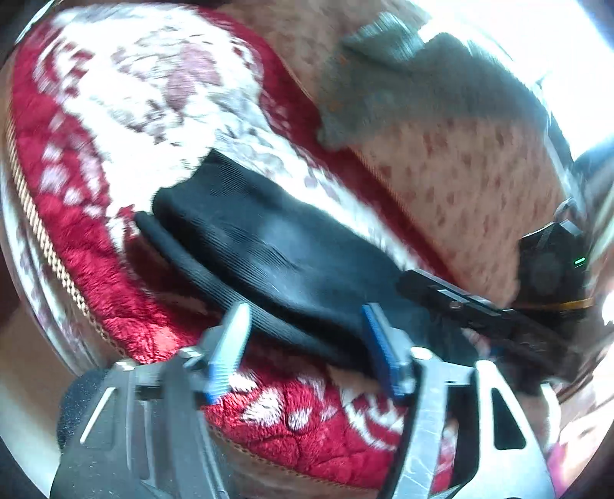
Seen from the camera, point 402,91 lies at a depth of thirty-seven centimetres.
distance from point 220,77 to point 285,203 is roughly twenty-four centimetres
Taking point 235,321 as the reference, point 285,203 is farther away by twelve centimetres.
